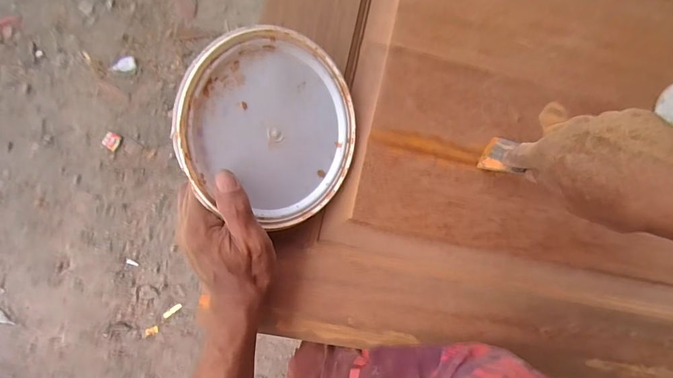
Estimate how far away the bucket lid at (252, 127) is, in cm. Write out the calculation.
Edge pixels: (265, 25), (266, 230)
Actual span ≈ 18.9 cm
Span in the image = √((266 − 265)² + (230 − 25)²) = 205 px
Focal length ≈ 390 px
Depth = focal length × actual span / span in the image = 390 × 18.9 / 205 = 36.0 cm
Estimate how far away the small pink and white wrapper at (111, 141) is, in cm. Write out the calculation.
Edge pixels: (117, 134), (107, 149)
Actual span ≈ 5.3 cm
Span in the image = √((117 − 107)² + (149 − 134)²) = 18 px
Depth = focal length × actual span / span in the image = 390 × 5.3 / 18 = 114.8 cm
